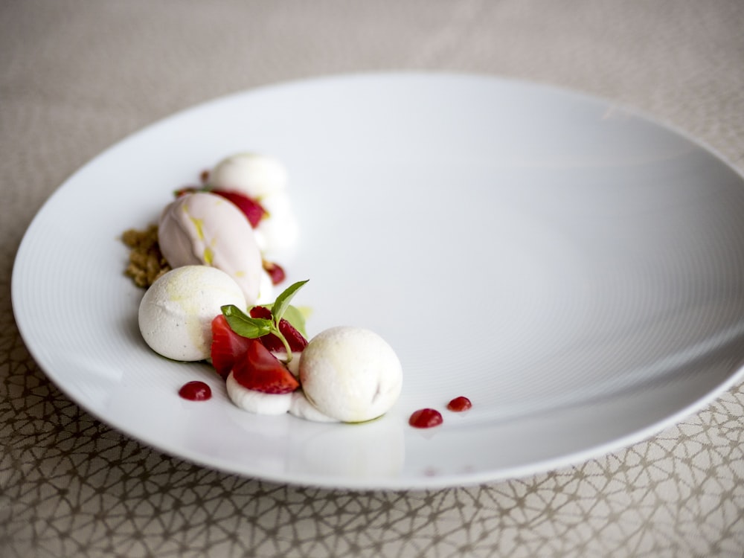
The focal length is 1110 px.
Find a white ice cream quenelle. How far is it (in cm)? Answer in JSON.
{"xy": [211, 239], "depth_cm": 43.1}
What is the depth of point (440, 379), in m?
0.40
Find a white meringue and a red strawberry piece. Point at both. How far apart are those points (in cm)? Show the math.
White meringue: at (186, 310), depth: about 38.6 cm
Red strawberry piece: at (263, 371), depth: about 36.5 cm
Offset in the image plane: about 3.5 cm
Depth offset = 38.6 - 36.5 = 2.1 cm
Distance = sqrt(offset in the image plane^2 + depth offset^2) = sqrt(3.5^2 + 2.1^2) = 4.1 cm
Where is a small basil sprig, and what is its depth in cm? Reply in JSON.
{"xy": [263, 323], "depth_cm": 37.4}
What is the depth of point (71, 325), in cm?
39.4
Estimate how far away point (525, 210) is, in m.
0.50
